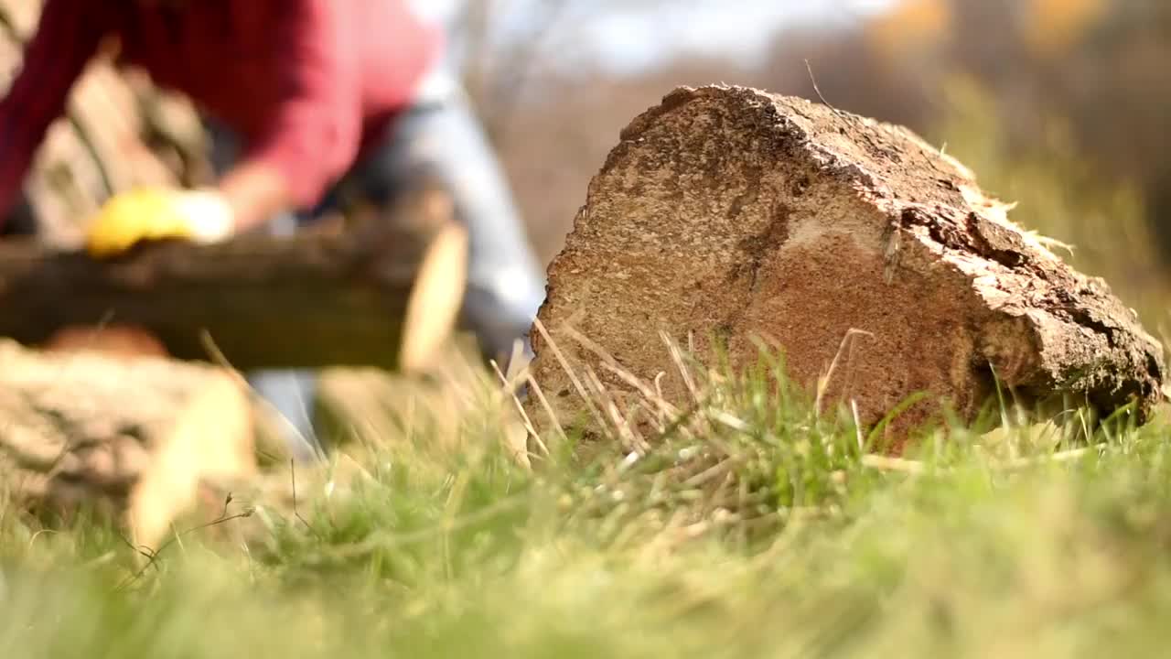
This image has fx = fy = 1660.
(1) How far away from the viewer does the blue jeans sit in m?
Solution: 2.20
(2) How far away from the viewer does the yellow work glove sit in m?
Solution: 1.94
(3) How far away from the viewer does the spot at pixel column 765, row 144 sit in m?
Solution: 1.23
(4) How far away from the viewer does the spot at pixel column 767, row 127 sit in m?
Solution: 1.23
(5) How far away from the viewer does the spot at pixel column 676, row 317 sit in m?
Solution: 1.25
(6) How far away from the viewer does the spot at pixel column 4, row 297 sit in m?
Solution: 1.98
